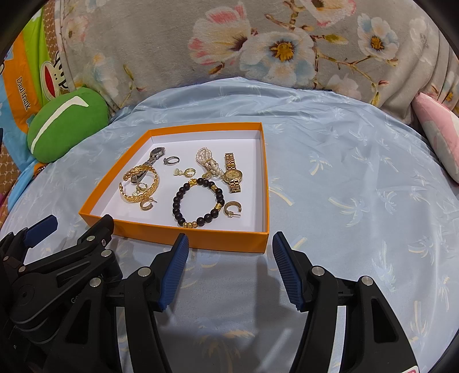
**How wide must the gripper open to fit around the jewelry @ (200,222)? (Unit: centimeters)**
5.8

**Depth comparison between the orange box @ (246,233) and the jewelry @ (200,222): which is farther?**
jewelry

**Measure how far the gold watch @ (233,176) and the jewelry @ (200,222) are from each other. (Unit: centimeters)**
7.4

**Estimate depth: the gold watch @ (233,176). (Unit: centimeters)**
21.3

